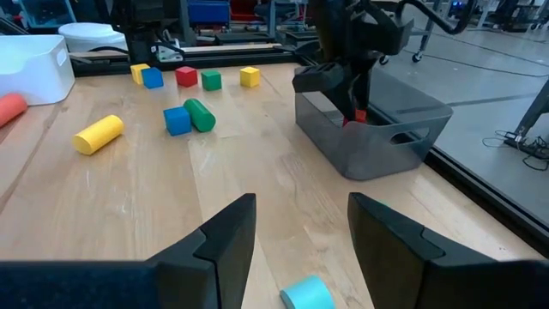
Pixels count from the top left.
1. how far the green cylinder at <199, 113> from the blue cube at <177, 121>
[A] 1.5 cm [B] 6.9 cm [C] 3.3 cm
C
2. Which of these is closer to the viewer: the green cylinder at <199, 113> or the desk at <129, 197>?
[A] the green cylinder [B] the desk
B
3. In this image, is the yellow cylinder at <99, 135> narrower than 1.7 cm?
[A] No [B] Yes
A
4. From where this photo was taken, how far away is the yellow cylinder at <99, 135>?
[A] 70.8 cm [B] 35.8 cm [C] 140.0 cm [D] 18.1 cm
B
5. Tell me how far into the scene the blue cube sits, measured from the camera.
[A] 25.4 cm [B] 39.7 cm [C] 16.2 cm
B
